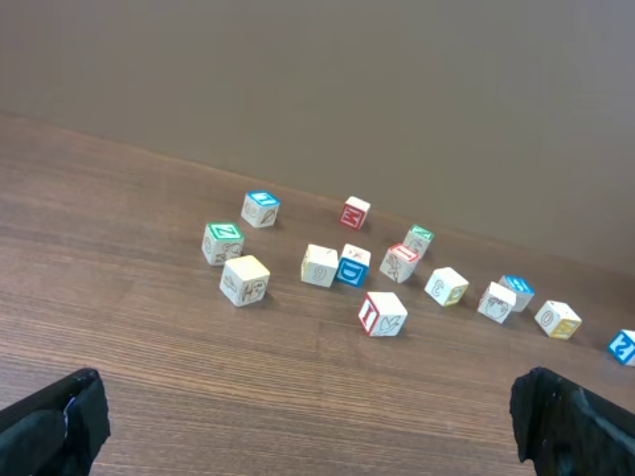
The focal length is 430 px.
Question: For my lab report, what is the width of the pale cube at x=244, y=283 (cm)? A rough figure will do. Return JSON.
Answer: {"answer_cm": 4}

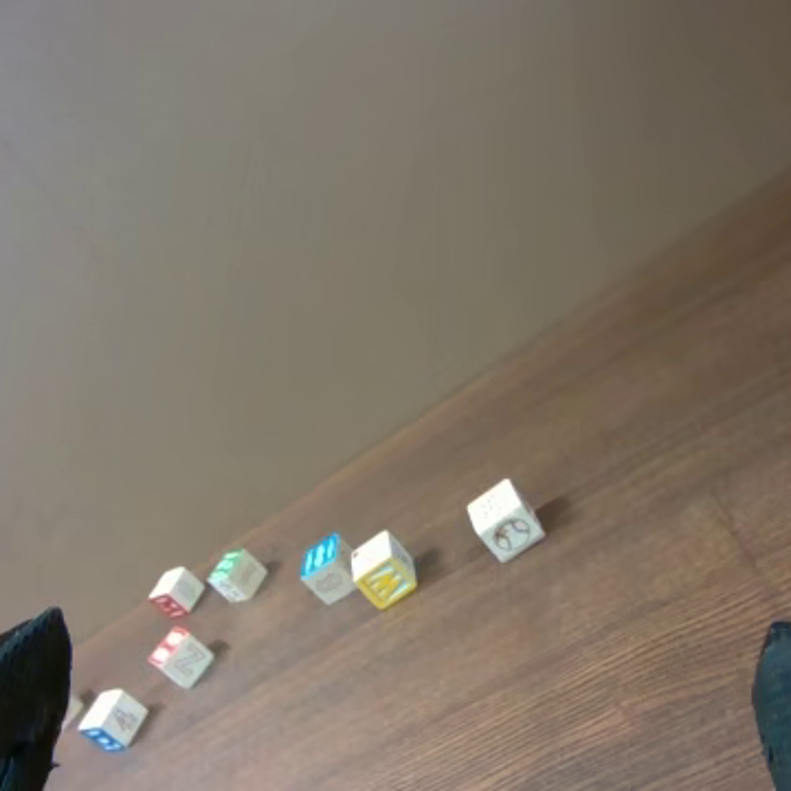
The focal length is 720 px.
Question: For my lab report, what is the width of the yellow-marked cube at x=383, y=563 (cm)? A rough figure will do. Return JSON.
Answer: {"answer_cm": 4}

